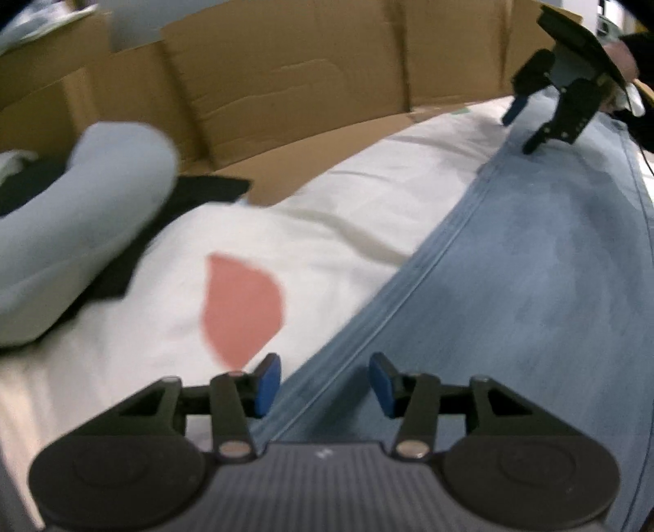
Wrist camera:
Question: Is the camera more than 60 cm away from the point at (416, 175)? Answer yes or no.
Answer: no

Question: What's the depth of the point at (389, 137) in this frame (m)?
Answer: 0.307 m

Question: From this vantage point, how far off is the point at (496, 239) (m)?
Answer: 0.202 m

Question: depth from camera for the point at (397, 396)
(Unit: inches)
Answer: 3.7 in

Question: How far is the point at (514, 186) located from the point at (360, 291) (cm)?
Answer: 18.9 cm

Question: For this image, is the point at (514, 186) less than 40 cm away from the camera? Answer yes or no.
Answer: yes

